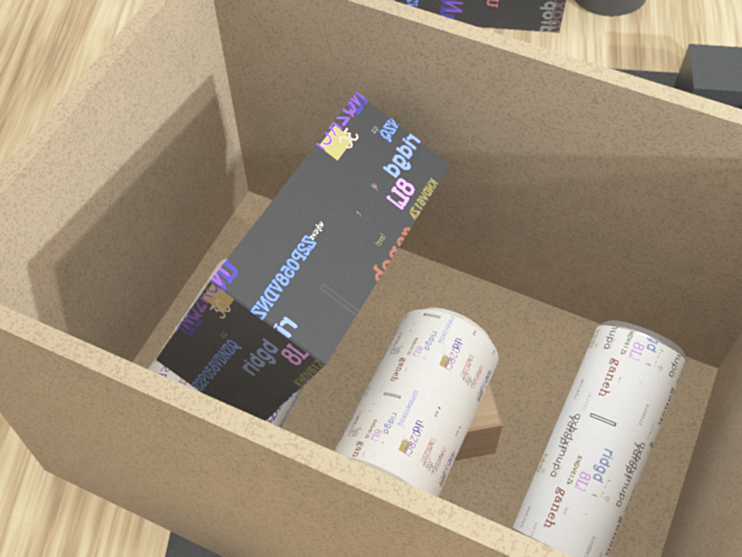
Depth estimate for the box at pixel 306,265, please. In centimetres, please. 47.7 cm
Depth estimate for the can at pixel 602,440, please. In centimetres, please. 51.8 cm
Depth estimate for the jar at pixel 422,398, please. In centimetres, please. 52.0 cm
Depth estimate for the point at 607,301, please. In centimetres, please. 64.3 cm
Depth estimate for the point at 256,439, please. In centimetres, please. 38.9 cm
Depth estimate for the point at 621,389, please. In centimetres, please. 52.3 cm
